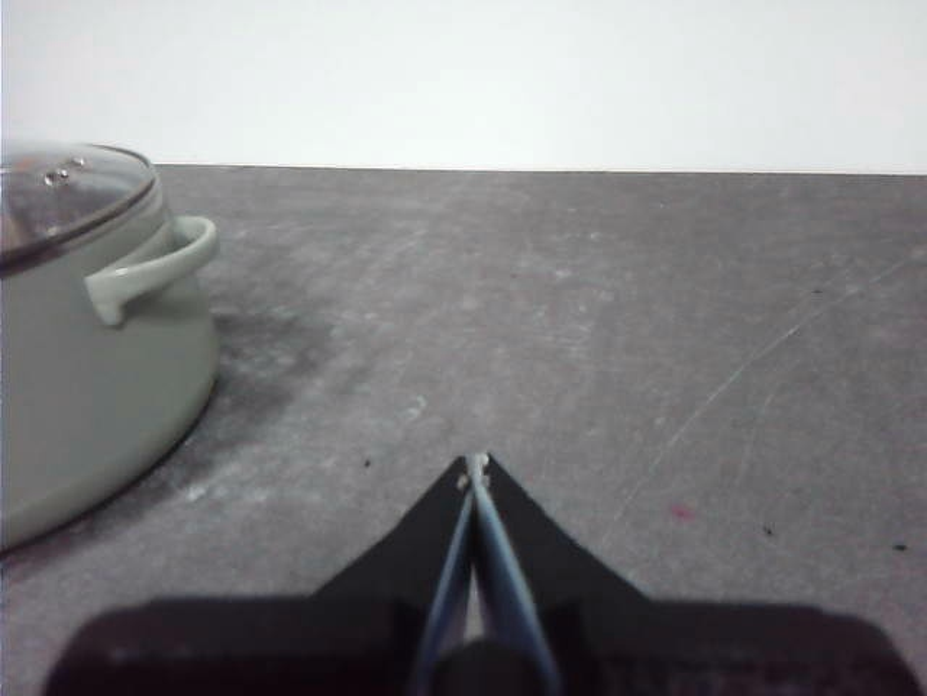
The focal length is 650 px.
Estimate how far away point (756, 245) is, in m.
0.546
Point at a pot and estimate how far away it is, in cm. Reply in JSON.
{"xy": [110, 355], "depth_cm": 29.2}
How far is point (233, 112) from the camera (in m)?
0.832
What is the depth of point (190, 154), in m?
0.880
